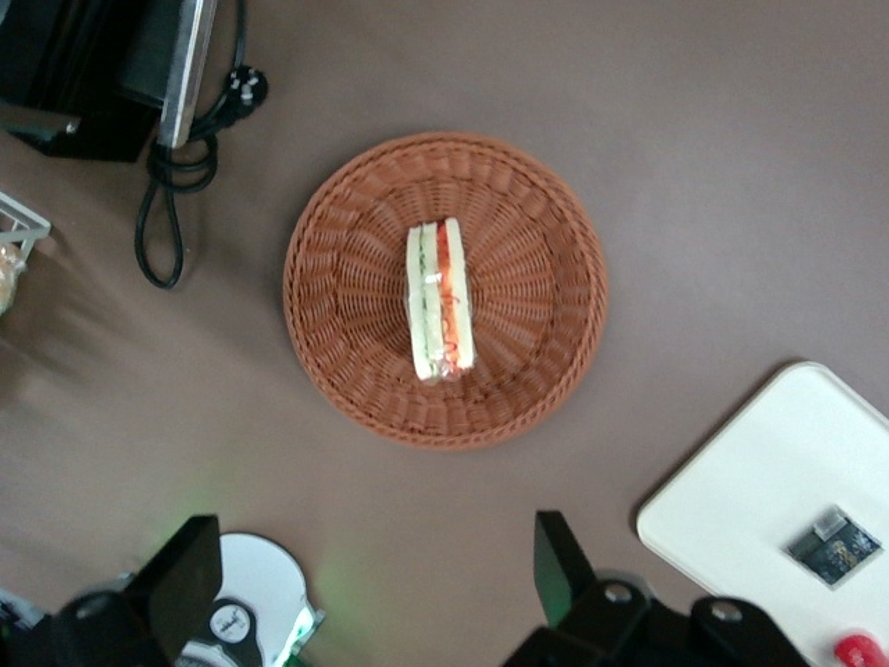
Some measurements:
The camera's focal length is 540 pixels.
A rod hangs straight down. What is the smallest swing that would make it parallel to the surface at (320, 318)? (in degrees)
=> approx. 31°
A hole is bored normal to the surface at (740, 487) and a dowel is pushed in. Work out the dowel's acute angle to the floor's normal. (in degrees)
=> approx. 1°
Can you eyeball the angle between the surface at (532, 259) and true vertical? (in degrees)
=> approx. 84°
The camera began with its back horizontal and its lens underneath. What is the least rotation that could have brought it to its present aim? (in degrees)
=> approx. 15°
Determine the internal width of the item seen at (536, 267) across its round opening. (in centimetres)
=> approx. 27 centimeters
